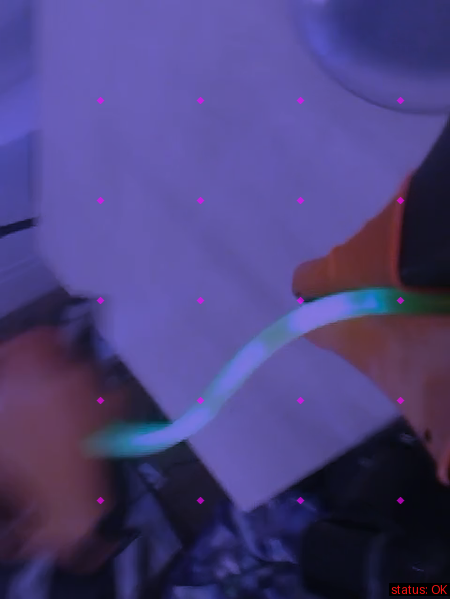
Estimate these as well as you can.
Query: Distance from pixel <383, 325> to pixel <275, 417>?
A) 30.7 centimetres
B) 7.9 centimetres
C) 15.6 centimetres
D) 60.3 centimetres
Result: D) 60.3 centimetres
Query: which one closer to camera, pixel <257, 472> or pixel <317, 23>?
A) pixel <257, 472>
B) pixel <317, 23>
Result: B) pixel <317, 23>
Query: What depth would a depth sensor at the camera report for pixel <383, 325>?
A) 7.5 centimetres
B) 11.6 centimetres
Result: A) 7.5 centimetres
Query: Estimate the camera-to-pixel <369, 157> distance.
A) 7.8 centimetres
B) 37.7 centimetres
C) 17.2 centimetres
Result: B) 37.7 centimetres
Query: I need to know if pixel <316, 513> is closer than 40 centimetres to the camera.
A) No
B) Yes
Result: A) No
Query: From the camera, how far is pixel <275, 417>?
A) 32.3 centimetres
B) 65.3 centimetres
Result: B) 65.3 centimetres
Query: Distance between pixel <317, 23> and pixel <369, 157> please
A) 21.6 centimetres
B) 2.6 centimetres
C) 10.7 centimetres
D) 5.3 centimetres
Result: C) 10.7 centimetres
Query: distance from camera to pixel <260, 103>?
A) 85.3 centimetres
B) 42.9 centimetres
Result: B) 42.9 centimetres
